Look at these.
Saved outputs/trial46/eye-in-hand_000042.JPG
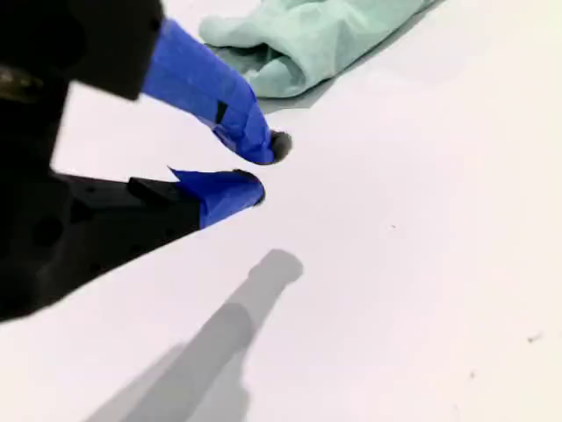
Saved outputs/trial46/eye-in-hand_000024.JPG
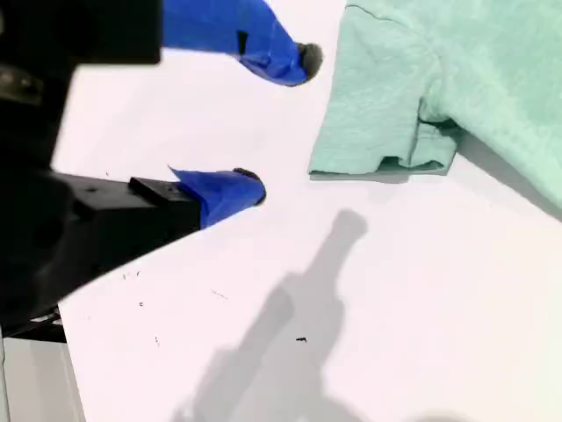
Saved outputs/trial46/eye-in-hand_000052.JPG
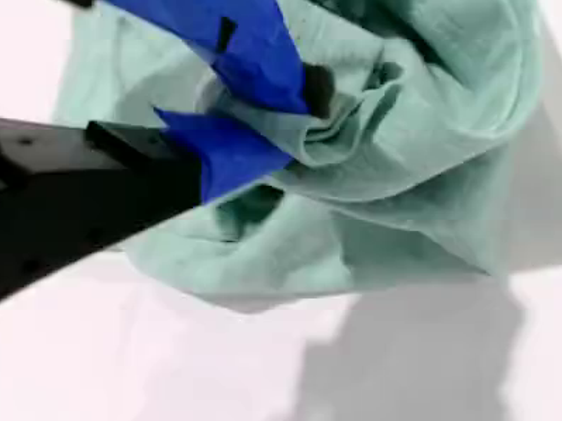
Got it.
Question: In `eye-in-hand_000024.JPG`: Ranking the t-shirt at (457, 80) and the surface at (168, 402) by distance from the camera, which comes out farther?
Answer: Of the pair the t-shirt at (457, 80) and the surface at (168, 402), the one farther out is the surface at (168, 402).

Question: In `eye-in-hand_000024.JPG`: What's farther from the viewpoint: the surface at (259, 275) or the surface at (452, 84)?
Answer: In terms of distance to the camera, between the surface at (259, 275) and the surface at (452, 84) the larger belongs to the surface at (259, 275).

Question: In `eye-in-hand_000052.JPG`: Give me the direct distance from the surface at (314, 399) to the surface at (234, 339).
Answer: In the real scene, the surface at (314, 399) and the surface at (234, 339) are separated by 3.6 centimeters, point to point.

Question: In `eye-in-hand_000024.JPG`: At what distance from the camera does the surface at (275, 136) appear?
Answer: The surface at (275, 136) appears at a camera distance of 22.1 centimeters.

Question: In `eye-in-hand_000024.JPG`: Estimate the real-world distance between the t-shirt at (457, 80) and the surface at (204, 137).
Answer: In the real scene, the t-shirt at (457, 80) and the surface at (204, 137) are separated by 16.8 centimeters, point to point.

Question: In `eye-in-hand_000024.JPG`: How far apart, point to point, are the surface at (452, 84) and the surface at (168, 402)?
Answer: The straight-line distance between the surface at (452, 84) and the surface at (168, 402) is 20.9 centimeters.

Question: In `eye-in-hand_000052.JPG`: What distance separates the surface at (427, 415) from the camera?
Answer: The surface at (427, 415) is at a depth of 15.4 centimeters.

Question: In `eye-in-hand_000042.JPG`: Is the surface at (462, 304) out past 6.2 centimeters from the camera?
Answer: Yes

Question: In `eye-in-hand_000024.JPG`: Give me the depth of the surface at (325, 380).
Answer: Along the camera's viewing axis, the surface at (325, 380) is 14.9 centimeters out.

